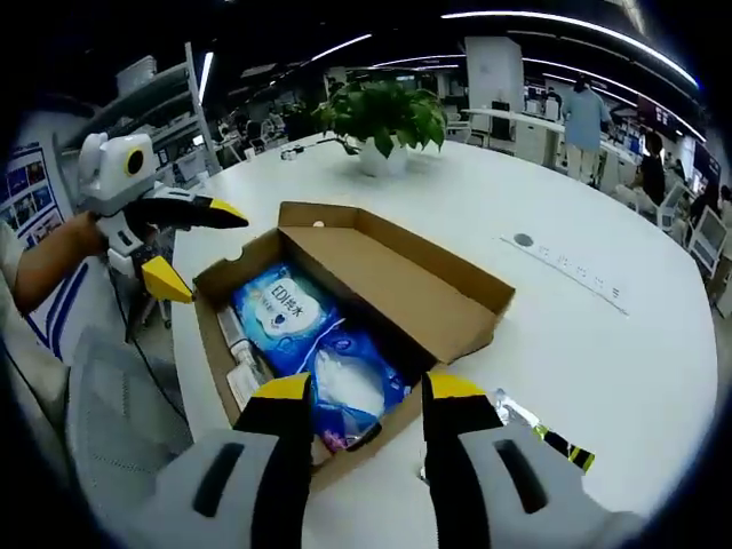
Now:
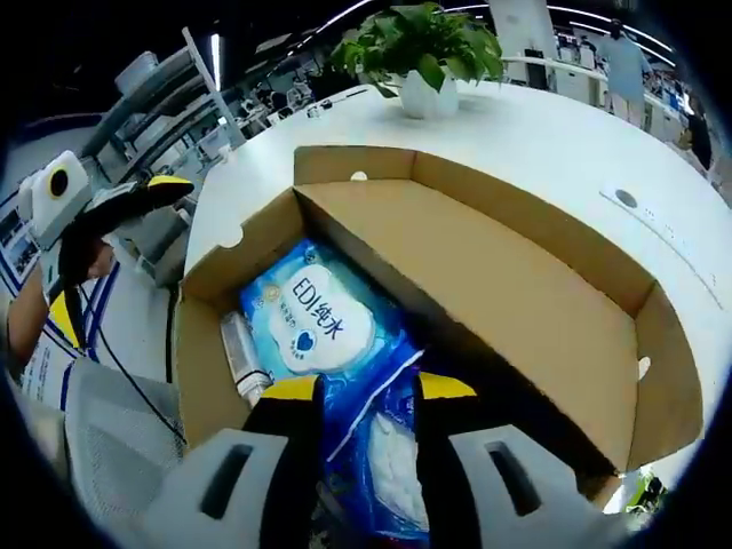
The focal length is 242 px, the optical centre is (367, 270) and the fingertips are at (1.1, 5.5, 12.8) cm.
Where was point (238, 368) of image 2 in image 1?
[231, 338]
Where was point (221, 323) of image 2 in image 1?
[217, 311]
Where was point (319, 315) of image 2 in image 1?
[289, 304]
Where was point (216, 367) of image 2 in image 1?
[215, 340]
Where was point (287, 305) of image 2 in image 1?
[268, 301]
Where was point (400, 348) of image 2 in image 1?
[333, 318]
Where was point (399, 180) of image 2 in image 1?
[345, 228]
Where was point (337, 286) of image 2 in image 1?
[300, 290]
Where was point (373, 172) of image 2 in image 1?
[328, 221]
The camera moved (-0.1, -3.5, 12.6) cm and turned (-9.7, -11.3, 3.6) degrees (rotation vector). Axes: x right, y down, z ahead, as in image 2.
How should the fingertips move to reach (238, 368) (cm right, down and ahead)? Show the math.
In image 1: (231, 338)
Lens distortion: large, but it has little effect on this depth
With the camera's turn undone = (231, 338) rotated by (9.7, 11.3, -3.6) degrees = (294, 298)
Disparity in y = 298 - 368 = -70 px
Pixels from centre = 298 - 270 = 28 px
Depth = (focal length × move down - pixels from centre × move ahead) / disparity = (242 × (-3.5) - 28 × 12.6) / (-70) = (-847 - 352.8) / (-70) = -1199.8 / (-70) = 17.1 cm
Right of the camera ≈ -10.9 cm
Down from the camera ≈ 8.3 cm
From the fingertips = (right, down, depth) - fingertips = (-10.9, 8.3, 17.1) - (1.1, 5.5, 12.8) = (-12.0, 2.8, 4.3) cm
Would the fingertips close on that exact spot? no
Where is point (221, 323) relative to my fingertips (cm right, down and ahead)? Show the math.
In image 1: (217, 311)
Lens distortion: too large to triangulate
Estimated depth ≈ 21.1 cm
Right of the camera ≈ -14.9 cm
Down from the camera ≈ 5.4 cm
From the fingertips = (right, down, depth) - fingertips = (-14.9, 5.4, 21.1) - (1.1, 5.5, 12.8) = (-16.0, -0.1, 8.3) cm
Would the fingertips close on that exact spot? no
